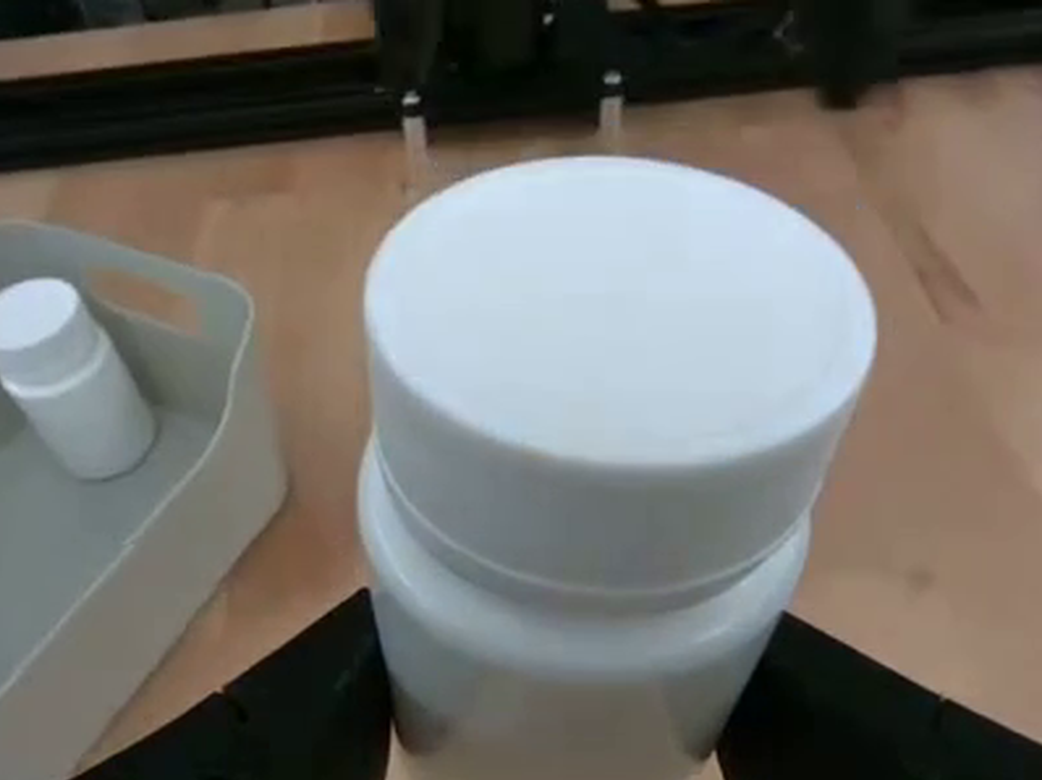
Question: For someone opposite the camera, to bring the bottle at (61, 370) closer to the white cap at (621, 312), should I say move it to your right or left?
Answer: left

Question: Suppose a depth sensor's output is colored so far things are bright and near things are dark. Which of the white cap at (621, 312) or the bottle at (61, 370) shows up darker?
Answer: the white cap

Question: Suppose the white cap at (621, 312) stays put and the bottle at (61, 370) gets nudged away from it. Seen from the camera, does the bottle at (61, 370) slide left or right?
Answer: left

